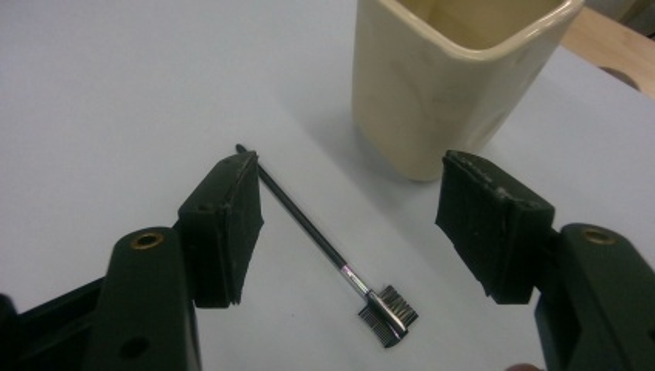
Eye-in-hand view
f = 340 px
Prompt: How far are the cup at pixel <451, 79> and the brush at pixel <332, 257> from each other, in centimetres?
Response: ~11.9 cm

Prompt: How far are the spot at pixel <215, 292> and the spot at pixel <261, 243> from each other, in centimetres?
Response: ~13.4 cm

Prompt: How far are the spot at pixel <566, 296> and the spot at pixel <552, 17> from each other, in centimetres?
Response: ~12.8 cm

